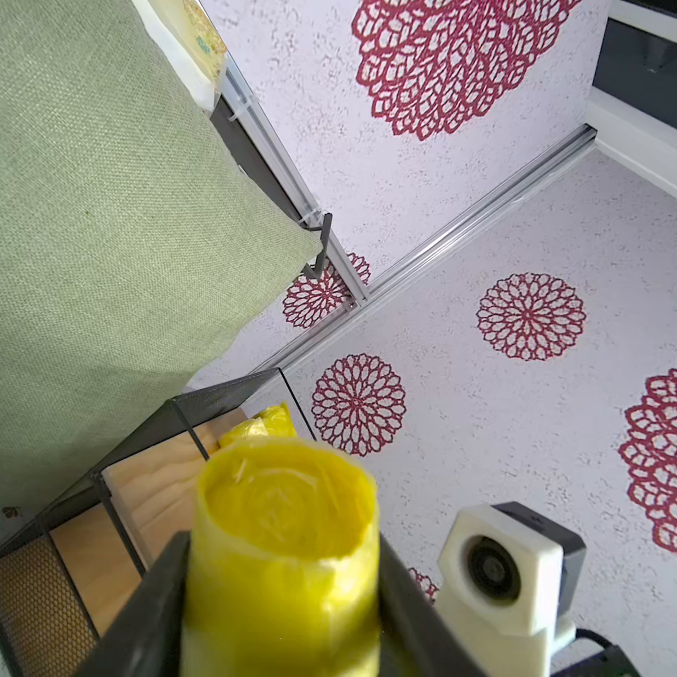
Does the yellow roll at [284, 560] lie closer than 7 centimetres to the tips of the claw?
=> Yes.
